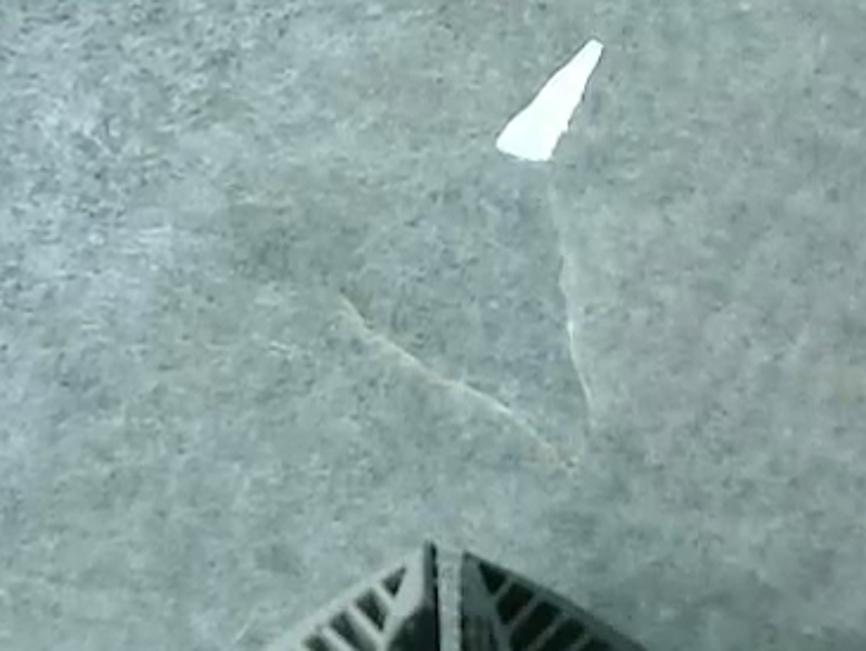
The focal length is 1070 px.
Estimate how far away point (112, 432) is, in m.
0.164
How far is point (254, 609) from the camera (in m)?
0.156
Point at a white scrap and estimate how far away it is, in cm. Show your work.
Pixel: (552, 98)
Edge pixels: (513, 158), (595, 69)
Span in the image = √((595 - 513)² + (158 - 69)²) = 121 px
Physical span ≈ 2.1 cm
Distance = focal length × physical span / span in the image = 1070 × 2.1 / 121 = 18.6 cm
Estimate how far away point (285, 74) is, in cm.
18.1
